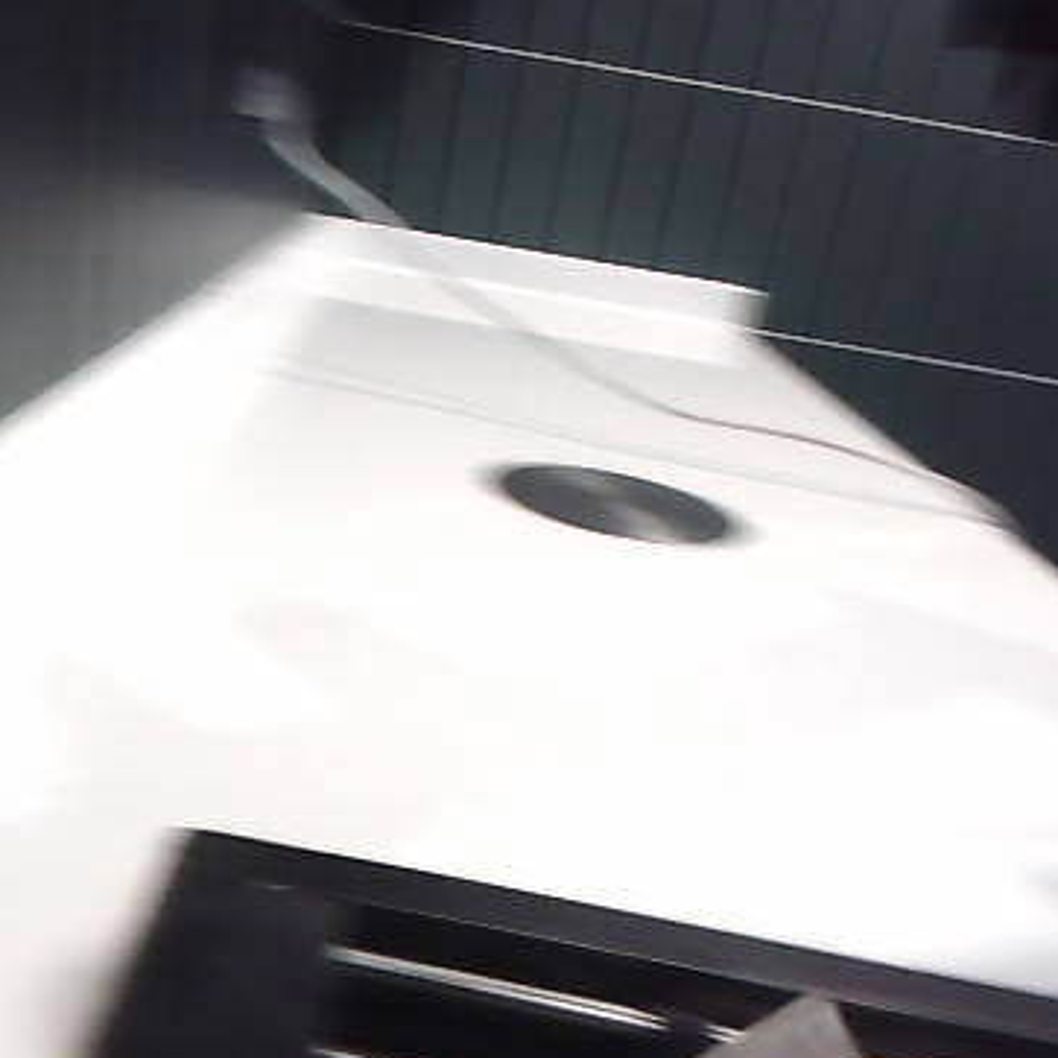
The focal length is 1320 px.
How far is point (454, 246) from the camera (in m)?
1.798
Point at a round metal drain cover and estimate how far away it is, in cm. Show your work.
Location: (600, 501)
Endpoints: (498, 475), (733, 534)
Apparent size = √((733 - 498)² + (534 - 475)²) = 242 px
True size ≈ 15.4 cm
Depth = focal length × true size / apparent size = 1320 × 15.4 / 242 = 84.0 cm
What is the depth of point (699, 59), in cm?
171.8
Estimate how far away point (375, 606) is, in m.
0.611
